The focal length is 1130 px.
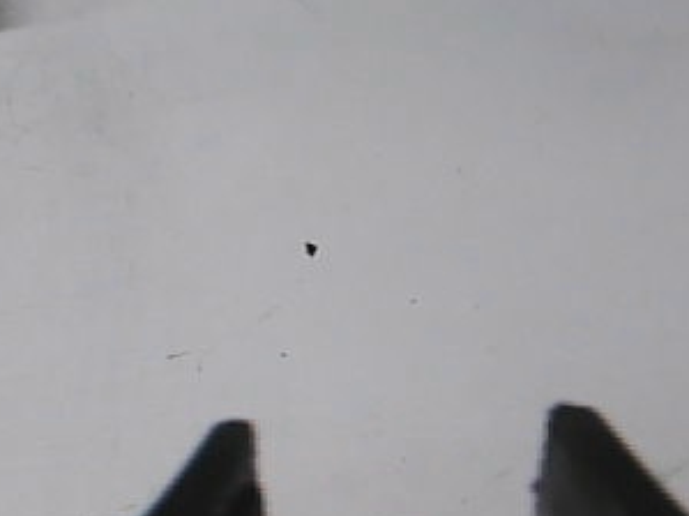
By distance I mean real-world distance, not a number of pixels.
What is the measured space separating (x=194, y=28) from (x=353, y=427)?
17.3 cm

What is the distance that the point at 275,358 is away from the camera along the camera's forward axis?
0.376 meters

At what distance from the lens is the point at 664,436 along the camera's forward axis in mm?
356

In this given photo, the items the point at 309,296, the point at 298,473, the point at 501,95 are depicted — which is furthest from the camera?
the point at 501,95

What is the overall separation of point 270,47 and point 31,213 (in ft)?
0.354

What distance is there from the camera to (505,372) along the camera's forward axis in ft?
1.211

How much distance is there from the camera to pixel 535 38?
0.428 meters

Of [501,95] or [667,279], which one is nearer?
[667,279]

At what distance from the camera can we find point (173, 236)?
399mm

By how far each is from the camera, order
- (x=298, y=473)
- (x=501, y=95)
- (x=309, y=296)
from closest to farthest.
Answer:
(x=298, y=473)
(x=309, y=296)
(x=501, y=95)

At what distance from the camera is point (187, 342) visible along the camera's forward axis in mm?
381

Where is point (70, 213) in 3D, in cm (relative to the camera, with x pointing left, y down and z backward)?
(9.6, -1.6, -40.6)

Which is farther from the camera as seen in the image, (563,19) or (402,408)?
(563,19)

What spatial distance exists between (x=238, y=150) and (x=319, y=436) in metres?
0.112

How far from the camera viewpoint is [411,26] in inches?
17.11

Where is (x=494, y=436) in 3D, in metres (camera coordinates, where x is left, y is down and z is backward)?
(-0.047, 0.056, -0.360)

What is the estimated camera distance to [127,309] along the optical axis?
0.387 metres

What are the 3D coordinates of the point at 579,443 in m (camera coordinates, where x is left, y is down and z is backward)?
(-0.022, 0.017, -0.105)

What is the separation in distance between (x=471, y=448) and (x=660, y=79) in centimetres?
15.9

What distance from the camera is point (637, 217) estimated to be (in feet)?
1.284

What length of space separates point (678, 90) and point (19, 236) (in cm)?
24.3

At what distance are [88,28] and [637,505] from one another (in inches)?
15.23
